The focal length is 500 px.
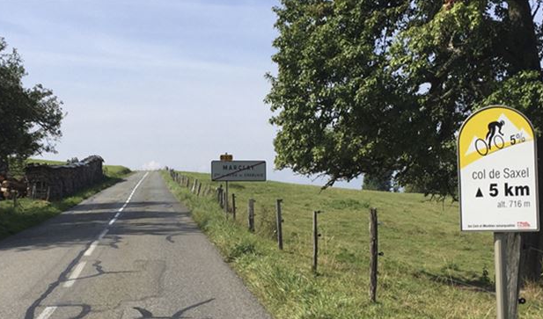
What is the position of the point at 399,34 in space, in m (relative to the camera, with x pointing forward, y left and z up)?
(11.19, -2.84, 2.76)

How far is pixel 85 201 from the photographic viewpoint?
33273 millimetres

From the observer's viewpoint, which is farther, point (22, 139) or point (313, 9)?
point (22, 139)

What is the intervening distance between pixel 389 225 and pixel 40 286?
965 inches

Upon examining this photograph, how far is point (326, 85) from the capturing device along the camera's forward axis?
502 inches

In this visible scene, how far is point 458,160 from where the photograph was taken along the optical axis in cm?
465

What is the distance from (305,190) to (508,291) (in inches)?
1918

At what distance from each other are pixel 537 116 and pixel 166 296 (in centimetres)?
779

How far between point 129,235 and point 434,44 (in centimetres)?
1096

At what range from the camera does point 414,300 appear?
878cm

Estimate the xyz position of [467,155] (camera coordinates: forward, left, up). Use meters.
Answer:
(4.58, -1.77, 0.03)

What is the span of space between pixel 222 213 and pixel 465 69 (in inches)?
480

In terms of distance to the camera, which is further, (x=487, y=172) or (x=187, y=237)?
(x=187, y=237)

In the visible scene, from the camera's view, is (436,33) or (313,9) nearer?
(436,33)

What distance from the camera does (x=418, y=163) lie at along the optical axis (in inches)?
531

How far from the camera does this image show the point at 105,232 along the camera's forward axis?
670 inches

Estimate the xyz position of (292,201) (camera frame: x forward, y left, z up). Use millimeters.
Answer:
(40157, -1681, -3360)

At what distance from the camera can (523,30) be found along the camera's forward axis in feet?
38.3

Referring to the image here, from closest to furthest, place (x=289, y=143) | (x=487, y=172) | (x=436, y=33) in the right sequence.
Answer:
(x=487, y=172) < (x=436, y=33) < (x=289, y=143)

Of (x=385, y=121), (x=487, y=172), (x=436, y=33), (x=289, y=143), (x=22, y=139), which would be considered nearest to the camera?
(x=487, y=172)

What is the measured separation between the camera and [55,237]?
52.5 feet

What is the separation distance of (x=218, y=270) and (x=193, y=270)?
52 centimetres

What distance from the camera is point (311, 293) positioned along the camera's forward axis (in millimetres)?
7541
